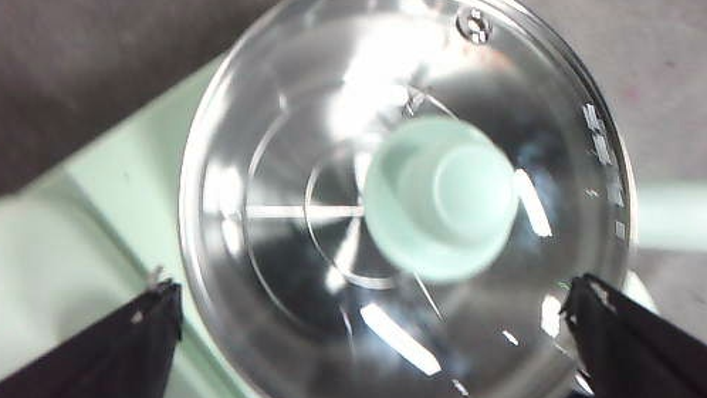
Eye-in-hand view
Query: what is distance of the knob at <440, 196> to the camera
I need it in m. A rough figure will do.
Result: 0.17 m from the camera.
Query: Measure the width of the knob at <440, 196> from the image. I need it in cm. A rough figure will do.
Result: My estimate is 5 cm.
